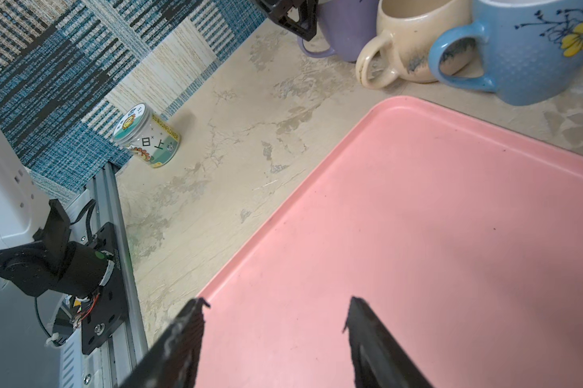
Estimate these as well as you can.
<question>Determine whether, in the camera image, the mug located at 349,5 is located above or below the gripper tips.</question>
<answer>above</answer>
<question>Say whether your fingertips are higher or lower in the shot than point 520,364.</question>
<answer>higher</answer>
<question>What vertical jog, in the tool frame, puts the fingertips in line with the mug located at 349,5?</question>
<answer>9.8 centimetres up</answer>
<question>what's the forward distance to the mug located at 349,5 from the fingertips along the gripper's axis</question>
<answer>28.6 centimetres</answer>
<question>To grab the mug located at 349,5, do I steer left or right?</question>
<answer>right</answer>
